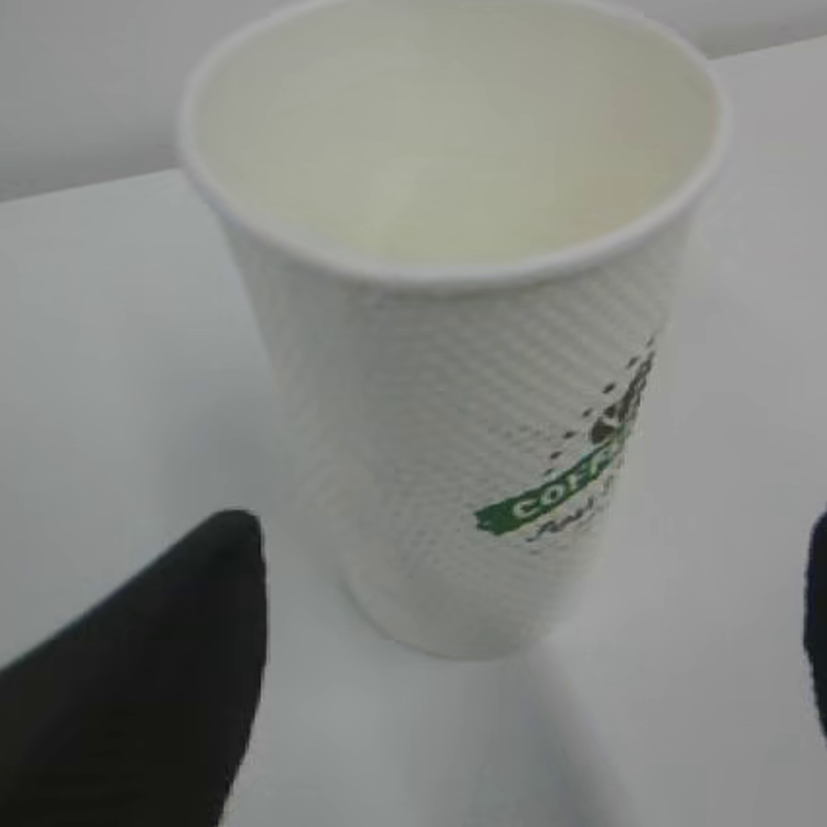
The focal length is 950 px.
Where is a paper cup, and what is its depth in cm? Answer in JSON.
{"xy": [452, 176], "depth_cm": 20.0}
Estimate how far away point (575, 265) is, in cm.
12.0
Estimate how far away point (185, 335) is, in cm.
28.1
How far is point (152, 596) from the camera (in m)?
0.092
